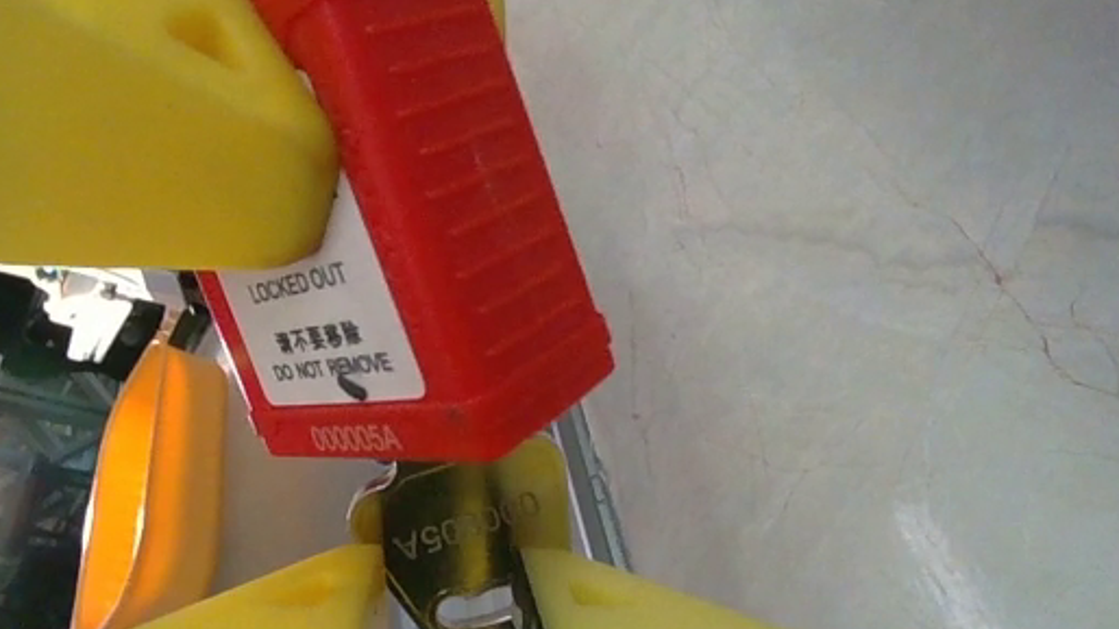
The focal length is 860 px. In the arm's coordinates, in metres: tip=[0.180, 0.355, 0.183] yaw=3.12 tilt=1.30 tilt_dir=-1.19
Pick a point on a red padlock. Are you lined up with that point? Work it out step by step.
Red padlock: pixel (427, 179)
Where the gripper would land, going straight down: (449, 590)
Offset right in the picture ≈ 0.035 m (measured in the arm's xy plane; from this camera angle, the point appears left of the landing spot)
Offset up in the picture ≈ 0.020 m
Picture right, in the arm's axes = (cos(yaw), sin(yaw)) = (cos(3.12), sin(3.12)) = (-1.000, 0.022)
Picture up, in the arm's axes = (-sin(yaw), cos(yaw)) = (-0.022, -1.000)
Move = offset right * picture right + offset up * picture up = 0.035 * (-1.000, 0.022) + 0.020 * (-0.022, -1.000) = (-0.035, -0.019) m
Goal = tip + move = (0.180, 0.355) + (-0.035, -0.019) = (0.145, 0.336) m
Distance to move = sqrt((-0.035)^2 + (-0.019)^2) = 0.040 m
Lined up (within 0.02 m)? 0.040 >= 0.02, so no
